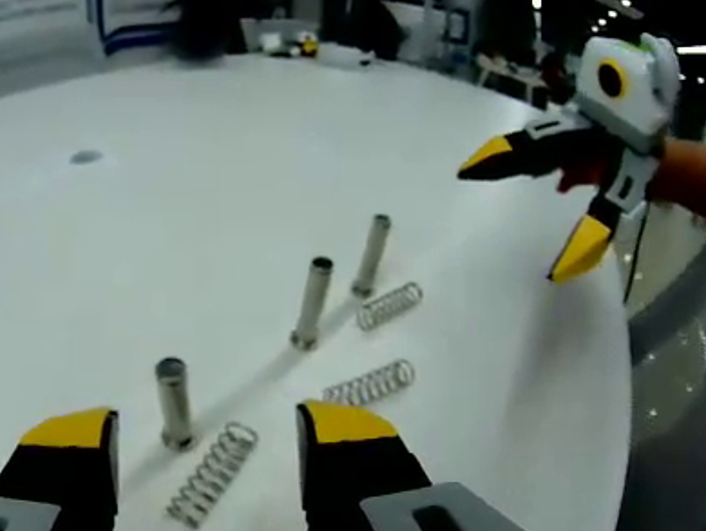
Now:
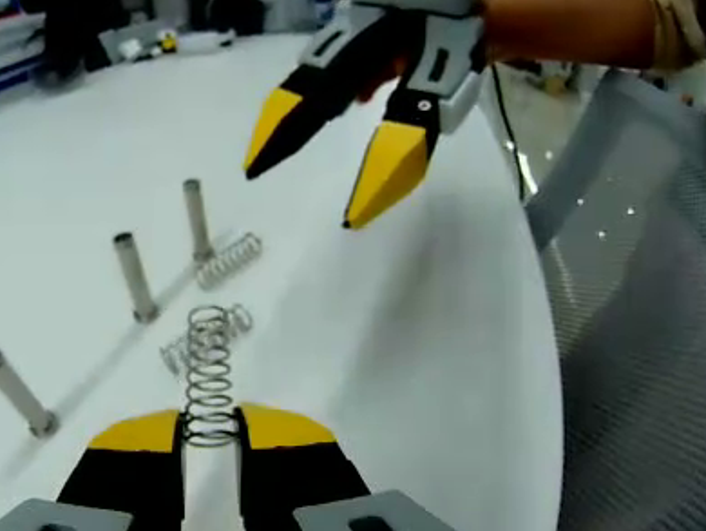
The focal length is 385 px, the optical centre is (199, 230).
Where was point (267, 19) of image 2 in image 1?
[402, 47]
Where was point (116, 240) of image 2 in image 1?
[314, 263]
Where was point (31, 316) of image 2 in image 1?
[172, 305]
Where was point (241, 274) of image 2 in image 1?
[399, 320]
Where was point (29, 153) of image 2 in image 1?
[167, 121]
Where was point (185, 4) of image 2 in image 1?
[320, 9]
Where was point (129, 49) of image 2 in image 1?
[268, 42]
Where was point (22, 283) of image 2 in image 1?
[162, 264]
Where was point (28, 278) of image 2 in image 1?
[169, 260]
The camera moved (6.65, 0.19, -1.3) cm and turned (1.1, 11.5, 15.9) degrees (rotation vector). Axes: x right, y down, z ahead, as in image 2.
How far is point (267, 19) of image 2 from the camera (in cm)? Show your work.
Match in image 1: (402, 47)
Lens distortion: too large to triangulate
Estimated depth ≈ 218.0 cm
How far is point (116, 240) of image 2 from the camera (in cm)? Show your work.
Match in image 1: (314, 263)
Lens distortion: small
Without the rotation = (314, 263) rotated by (-1.1, -11.5, -15.9) degrees = (240, 248)
Parallax in x = 240 - 116 = 124 px
Pixels from centre = 240 - 199 = 41 px
Depth = (focal length × move right - pixels from centre × move ahead) / parallax = (385 × 6.65 - 41 × (-1.3)) / 124 = (2560.25 - (-53.3)) / 124 = 2613.55 / 124 = 21.1 cm
